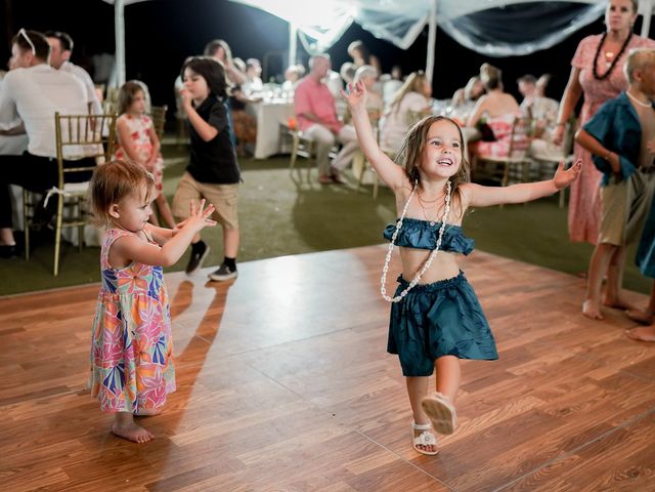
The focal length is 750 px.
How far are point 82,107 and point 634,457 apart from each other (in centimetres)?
372

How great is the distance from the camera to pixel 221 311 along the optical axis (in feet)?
12.6

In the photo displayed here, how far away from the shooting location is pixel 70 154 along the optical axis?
458 centimetres

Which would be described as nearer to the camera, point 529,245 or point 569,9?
point 529,245

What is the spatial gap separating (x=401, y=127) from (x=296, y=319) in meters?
4.14

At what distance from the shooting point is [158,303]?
2434 millimetres

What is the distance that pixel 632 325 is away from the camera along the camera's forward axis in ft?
12.8

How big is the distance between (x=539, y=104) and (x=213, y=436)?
21.9 feet

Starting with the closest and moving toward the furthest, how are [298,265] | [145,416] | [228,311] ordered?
1. [145,416]
2. [228,311]
3. [298,265]

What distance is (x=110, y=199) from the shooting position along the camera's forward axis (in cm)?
231

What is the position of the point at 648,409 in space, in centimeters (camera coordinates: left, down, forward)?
(-124, 63, 289)

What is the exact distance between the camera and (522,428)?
2.68 metres

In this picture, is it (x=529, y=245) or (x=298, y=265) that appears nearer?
(x=298, y=265)

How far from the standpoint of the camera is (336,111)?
27.3 ft

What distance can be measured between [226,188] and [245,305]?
0.73 meters

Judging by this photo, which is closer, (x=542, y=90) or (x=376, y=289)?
(x=376, y=289)

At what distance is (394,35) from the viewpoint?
1009cm

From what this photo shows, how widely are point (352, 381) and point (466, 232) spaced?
10.6 ft

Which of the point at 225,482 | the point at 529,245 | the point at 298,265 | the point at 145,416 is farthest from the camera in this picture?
the point at 529,245

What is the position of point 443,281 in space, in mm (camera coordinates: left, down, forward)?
(-369, 112, 2369)

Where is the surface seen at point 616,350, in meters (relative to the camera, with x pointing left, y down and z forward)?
(-1.37, 0.49, 3.53)

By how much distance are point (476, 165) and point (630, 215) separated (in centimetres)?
473

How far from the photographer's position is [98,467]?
7.53ft
